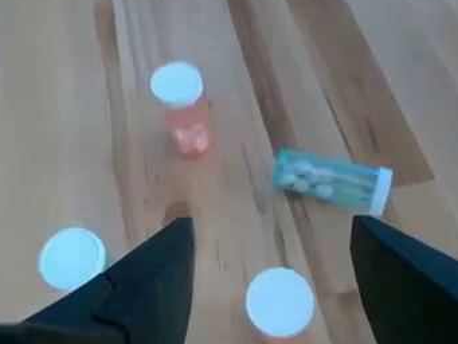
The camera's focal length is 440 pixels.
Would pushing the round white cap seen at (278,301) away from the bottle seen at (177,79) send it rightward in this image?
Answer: yes
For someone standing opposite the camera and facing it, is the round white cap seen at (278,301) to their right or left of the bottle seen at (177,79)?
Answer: left
